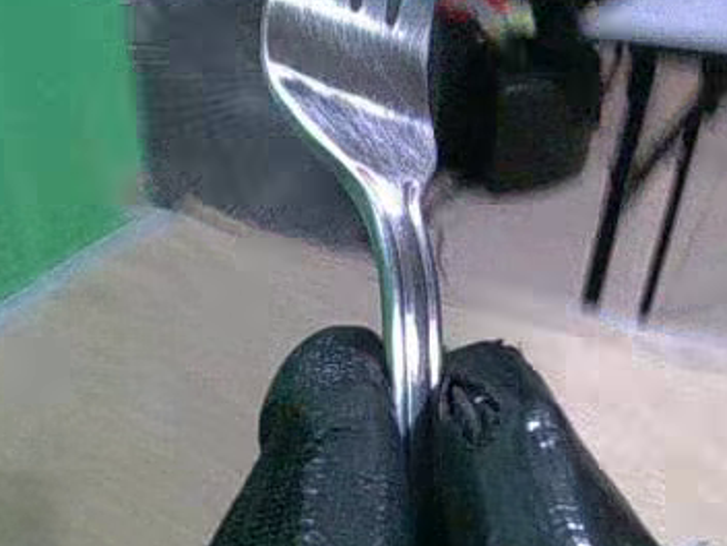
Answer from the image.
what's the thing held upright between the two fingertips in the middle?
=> a shiny metal fork
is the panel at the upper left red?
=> No, the panel at the upper left is green.
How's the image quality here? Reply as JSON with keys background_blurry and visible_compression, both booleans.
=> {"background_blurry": true, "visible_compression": true}
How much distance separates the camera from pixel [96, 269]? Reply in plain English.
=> 43.5 cm from the camera.
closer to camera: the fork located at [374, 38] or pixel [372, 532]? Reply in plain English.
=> Pixel [372, 532] is closer.
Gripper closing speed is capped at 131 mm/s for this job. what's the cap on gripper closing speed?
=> The gripper closing speed is capped at 131 mm/s.
